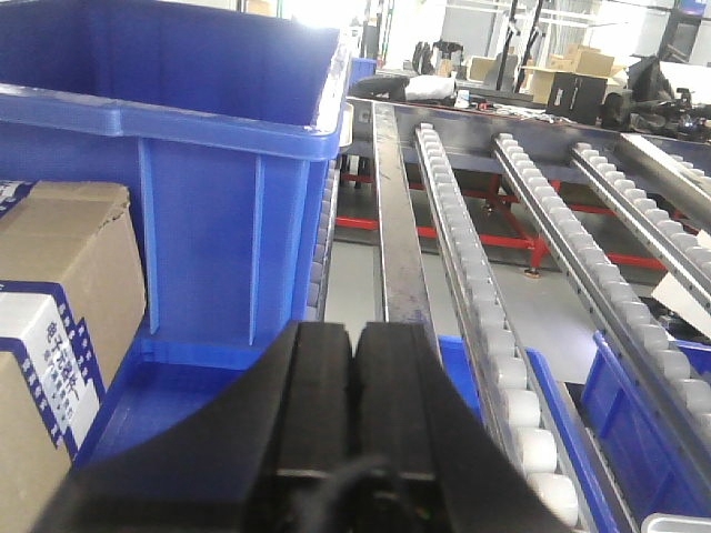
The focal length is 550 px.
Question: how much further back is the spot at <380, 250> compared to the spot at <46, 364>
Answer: About 296 mm

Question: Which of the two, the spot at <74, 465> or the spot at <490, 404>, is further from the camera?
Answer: The spot at <490, 404>

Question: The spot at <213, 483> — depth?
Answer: About 60 mm

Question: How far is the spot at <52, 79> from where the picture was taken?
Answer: About 607 mm

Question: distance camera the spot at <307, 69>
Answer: About 706 mm

